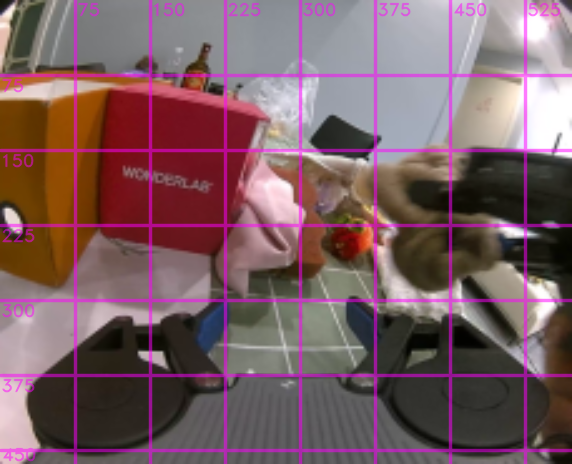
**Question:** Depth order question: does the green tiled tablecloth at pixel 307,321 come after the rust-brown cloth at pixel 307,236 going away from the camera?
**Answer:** No

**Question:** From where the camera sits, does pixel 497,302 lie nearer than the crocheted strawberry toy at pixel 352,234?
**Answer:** No

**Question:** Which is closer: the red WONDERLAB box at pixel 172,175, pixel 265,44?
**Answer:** The red WONDERLAB box at pixel 172,175

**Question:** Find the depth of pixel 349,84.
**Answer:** Approximately 105.6 cm

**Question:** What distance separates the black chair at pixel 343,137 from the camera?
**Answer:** Approximately 82.0 cm

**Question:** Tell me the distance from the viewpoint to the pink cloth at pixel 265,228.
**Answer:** Approximately 18.7 cm

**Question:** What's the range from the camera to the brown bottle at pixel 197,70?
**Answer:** Approximately 74.7 cm

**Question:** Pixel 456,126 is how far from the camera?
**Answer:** Approximately 220.9 cm

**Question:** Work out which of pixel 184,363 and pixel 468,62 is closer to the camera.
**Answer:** Pixel 184,363

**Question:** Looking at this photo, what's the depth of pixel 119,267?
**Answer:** Approximately 15.5 cm

